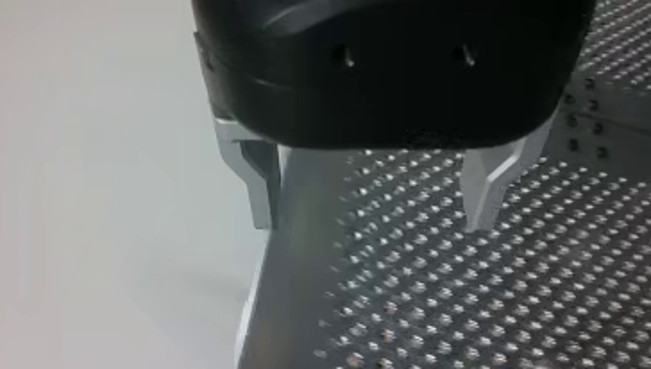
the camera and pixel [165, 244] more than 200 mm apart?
Yep
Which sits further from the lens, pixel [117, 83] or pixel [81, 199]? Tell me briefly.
Pixel [117, 83] is the more distant one.
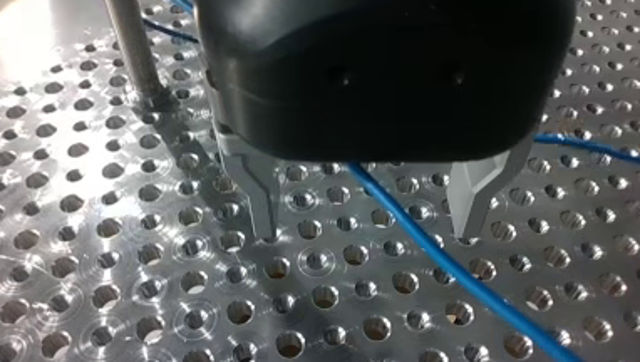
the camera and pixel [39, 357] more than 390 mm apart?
Nope
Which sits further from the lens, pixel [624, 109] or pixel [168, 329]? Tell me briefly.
Pixel [624, 109] is the more distant one.
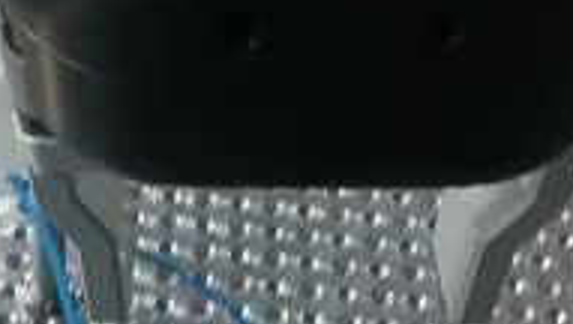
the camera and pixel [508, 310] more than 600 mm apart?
Nope
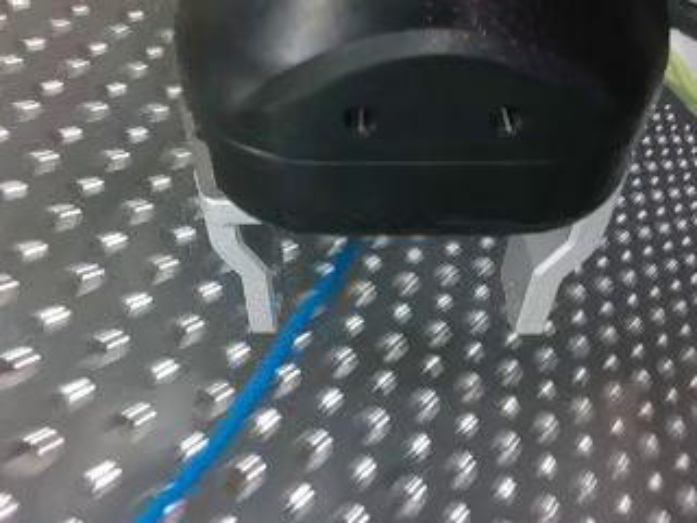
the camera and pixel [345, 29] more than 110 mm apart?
Nope
